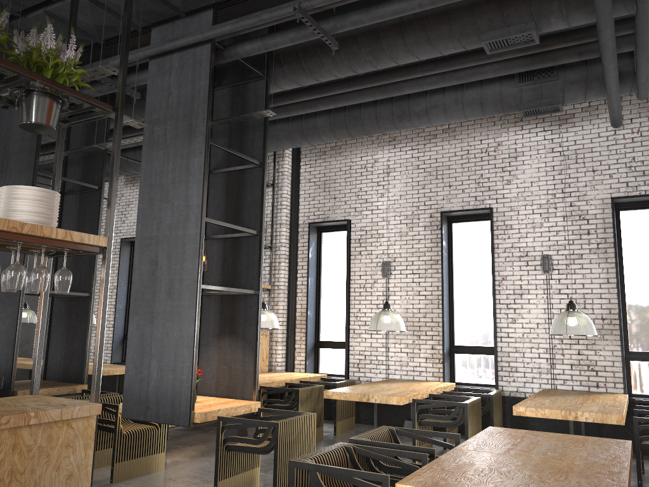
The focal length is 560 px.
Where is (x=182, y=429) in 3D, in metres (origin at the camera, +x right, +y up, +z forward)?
(-2.06, -2.88, 8.19)

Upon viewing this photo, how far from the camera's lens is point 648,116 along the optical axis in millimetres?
7701

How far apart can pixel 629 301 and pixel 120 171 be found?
8.75 metres

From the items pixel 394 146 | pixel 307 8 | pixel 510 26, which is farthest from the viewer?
pixel 394 146

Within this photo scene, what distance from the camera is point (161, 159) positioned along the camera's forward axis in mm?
5536

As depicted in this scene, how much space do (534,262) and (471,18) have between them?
4065 millimetres

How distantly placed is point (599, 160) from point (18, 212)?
738cm

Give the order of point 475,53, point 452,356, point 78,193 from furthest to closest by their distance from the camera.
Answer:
point 452,356
point 78,193
point 475,53

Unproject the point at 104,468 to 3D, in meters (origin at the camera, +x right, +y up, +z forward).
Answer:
(-2.31, -2.48, 5.89)

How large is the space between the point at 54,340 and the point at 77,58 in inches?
198

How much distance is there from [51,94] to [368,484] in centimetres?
295

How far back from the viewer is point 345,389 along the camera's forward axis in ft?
22.8

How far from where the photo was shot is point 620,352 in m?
7.41

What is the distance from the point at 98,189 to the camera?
24.1 feet

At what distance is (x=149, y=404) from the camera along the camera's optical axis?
201 inches

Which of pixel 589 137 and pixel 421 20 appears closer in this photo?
pixel 421 20

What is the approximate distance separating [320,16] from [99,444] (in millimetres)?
5268

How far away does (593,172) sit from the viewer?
7.92m

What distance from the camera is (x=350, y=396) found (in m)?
6.59

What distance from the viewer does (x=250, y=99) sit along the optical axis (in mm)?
6410

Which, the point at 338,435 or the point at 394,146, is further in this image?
the point at 394,146

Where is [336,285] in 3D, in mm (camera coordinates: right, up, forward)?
(208, -952, 9969)

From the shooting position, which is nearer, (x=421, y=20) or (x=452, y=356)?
(x=421, y=20)
